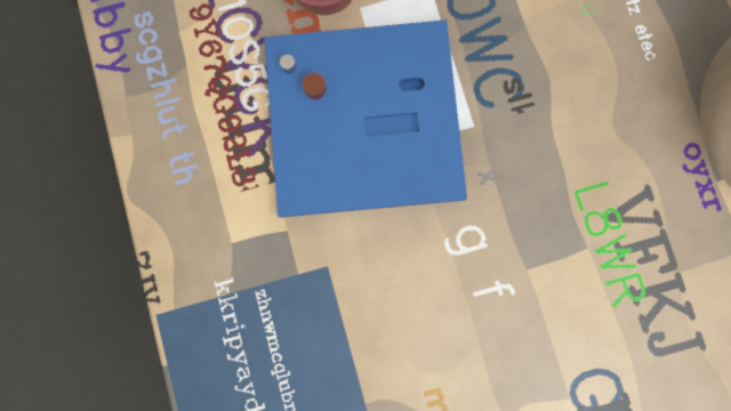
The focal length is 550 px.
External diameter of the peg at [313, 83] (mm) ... 13
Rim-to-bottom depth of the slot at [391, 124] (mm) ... 4
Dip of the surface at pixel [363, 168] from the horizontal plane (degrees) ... 0
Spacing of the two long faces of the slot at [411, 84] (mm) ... 8
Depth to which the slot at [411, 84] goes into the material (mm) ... 7
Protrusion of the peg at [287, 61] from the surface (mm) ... 8
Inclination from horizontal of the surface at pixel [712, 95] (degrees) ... 89
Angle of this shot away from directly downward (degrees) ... 7
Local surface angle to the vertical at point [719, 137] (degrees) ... 1
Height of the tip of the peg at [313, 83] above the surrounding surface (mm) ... 9
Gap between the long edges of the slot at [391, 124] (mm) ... 12
